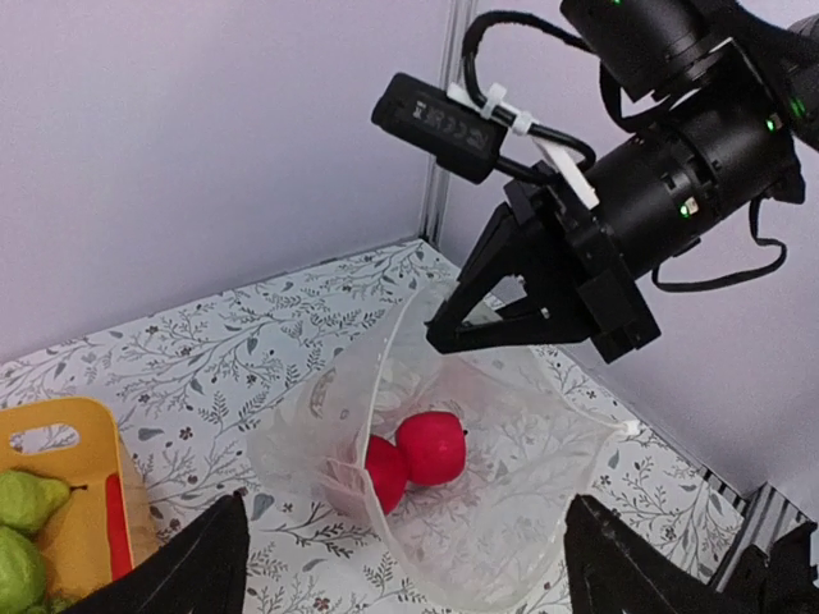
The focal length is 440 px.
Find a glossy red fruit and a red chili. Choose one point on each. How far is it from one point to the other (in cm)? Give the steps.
Glossy red fruit: at (430, 438), depth ≈ 38.3 cm
Red chili: at (118, 525), depth ≈ 29.8 cm
Difference in the image plane ≈ 29.0 cm
Depth difference = 38.3 - 29.8 = 8.5 cm
Distance = √(difference in the image plane² + depth difference²) = √(29.0² + 8.5²) = 30.2 cm
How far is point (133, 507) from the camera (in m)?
0.27
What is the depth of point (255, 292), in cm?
63.6
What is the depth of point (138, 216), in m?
0.50
